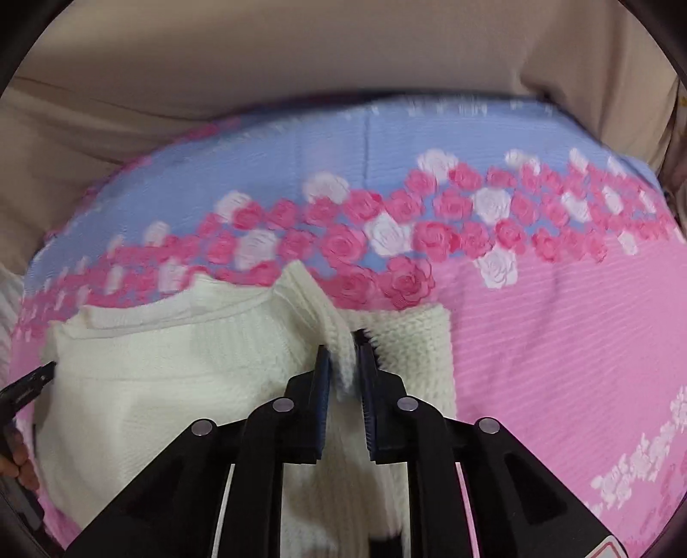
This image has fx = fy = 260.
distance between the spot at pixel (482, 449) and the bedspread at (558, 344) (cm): 14.8
